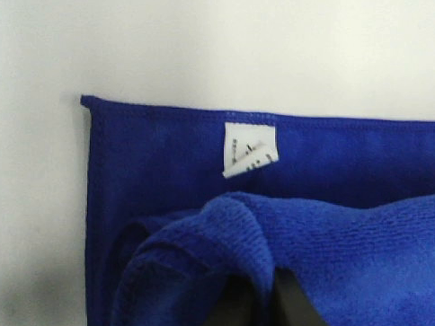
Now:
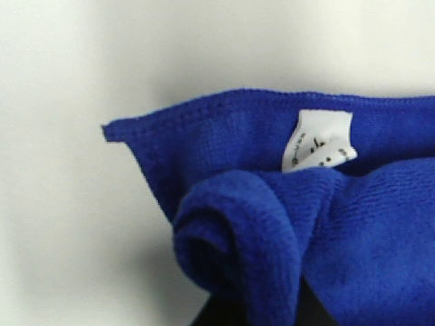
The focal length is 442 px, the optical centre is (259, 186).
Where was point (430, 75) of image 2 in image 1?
[286, 102]
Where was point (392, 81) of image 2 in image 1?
[255, 103]
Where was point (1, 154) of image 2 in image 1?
out of view
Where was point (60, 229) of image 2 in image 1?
out of view
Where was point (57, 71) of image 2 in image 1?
out of view
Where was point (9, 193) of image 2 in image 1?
out of view
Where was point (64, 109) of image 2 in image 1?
out of view
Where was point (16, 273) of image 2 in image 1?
out of view
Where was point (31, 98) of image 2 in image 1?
out of view
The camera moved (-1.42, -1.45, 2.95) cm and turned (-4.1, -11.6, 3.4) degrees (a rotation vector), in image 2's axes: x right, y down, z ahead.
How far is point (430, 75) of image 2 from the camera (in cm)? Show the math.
In image 1: (286, 102)
Lens distortion: small
With the camera's turn undone = (286, 102) rotated by (4.1, 11.6, -3.4) degrees = (373, 61)
Disparity in x = 373 - 430 = -57 px
Pixels from centre = 373 - 259 = 114 px
Depth = (focal length · move right - pixels from centre · move ahead) / disparity = (442 · (-1.42) - 114 · 2.95) / (-57) = (-627.64 - 336.3) / (-57) = -963.94 / (-57) = 16.9 cm
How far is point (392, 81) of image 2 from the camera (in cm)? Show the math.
In image 1: (255, 103)
Lens distortion: small
With the camera's turn undone = (255, 103) rotated by (4.1, 11.6, -3.4) degrees = (340, 66)
Disparity in x = 340 - 392 = -52 px
Pixels from centre = 340 - 259 = 81 px
Depth = (focal length · move right - pixels from centre · move ahead) / disparity = (442 · (-1.42) - 81 · 2.95) / (-52) = (-627.64 - 238.95) / (-52) = -866.59 / (-52) = 16.7 cm
